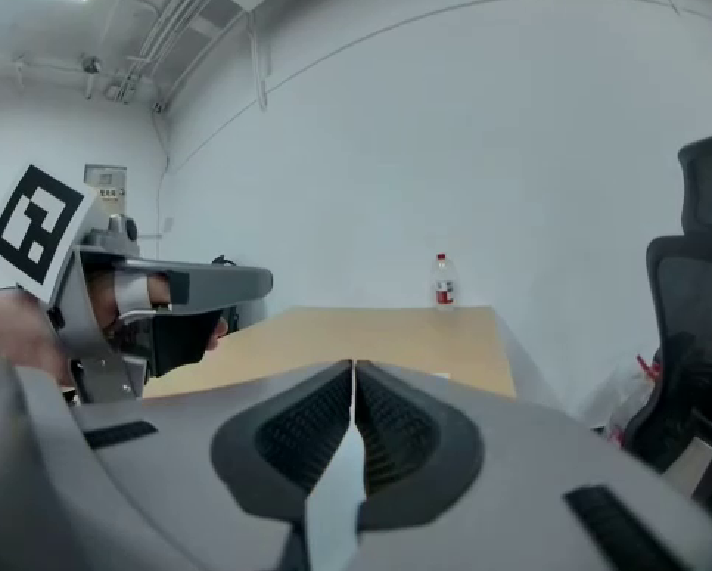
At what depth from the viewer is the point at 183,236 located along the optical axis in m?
1.76

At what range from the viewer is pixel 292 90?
97.9 centimetres

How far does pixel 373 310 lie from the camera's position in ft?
3.35

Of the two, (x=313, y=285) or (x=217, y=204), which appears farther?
(x=217, y=204)

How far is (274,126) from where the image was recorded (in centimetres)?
107.9

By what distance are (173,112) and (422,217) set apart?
302.5 cm

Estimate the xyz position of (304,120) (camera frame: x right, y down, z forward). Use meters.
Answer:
(-0.287, -0.890, 0.987)

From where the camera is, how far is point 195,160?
1.50 metres

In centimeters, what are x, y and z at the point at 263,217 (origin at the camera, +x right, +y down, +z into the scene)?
(-56.5, -39.8, 123.8)

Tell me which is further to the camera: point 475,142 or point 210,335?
point 475,142

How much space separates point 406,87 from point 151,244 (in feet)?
8.86

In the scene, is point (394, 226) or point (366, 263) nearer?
point (394, 226)

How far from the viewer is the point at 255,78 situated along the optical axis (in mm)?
1043

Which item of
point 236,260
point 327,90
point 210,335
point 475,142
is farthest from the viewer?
point 236,260

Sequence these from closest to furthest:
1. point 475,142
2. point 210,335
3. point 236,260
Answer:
point 210,335, point 475,142, point 236,260

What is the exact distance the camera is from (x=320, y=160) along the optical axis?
995mm

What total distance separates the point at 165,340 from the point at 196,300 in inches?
2.36

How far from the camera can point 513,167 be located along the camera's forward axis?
65.5 cm

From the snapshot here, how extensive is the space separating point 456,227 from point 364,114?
0.68 metres

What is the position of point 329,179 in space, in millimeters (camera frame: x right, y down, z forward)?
(-132, -516, 998)

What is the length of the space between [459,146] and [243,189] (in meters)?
1.29

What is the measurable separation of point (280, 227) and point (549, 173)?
1300 mm

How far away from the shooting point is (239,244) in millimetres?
1381
